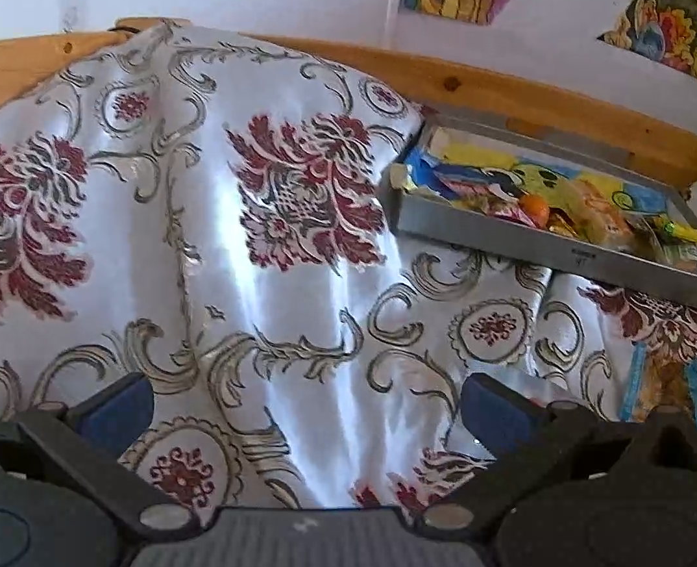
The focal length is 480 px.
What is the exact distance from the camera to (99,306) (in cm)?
27.6

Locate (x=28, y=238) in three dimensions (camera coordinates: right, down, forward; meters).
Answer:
(-0.208, -0.027, 0.264)

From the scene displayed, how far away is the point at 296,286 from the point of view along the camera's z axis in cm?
34.7

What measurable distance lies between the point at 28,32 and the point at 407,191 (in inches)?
31.89

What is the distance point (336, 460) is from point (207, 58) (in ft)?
1.281

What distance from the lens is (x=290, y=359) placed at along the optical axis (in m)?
0.304

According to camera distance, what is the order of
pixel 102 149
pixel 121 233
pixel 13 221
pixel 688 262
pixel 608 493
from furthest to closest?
pixel 688 262
pixel 102 149
pixel 121 233
pixel 13 221
pixel 608 493

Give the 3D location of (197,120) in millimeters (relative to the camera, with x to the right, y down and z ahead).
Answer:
(-121, -131, 360)

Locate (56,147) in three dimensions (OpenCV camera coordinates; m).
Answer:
(-0.226, -0.105, 0.315)

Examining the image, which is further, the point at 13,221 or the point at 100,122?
the point at 100,122

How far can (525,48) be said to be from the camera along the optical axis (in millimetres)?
596

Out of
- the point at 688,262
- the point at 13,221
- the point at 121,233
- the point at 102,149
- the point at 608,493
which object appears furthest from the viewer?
the point at 688,262

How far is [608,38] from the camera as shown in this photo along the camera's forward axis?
56.3 centimetres

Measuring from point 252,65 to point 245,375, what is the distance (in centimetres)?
33.0

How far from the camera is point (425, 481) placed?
270 millimetres

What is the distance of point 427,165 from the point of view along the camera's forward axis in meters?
0.498

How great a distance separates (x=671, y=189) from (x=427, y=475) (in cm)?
53.3

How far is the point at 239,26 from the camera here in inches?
25.14

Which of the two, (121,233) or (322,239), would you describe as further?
(322,239)

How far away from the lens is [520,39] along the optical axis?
592 mm

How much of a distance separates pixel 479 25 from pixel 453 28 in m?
0.037
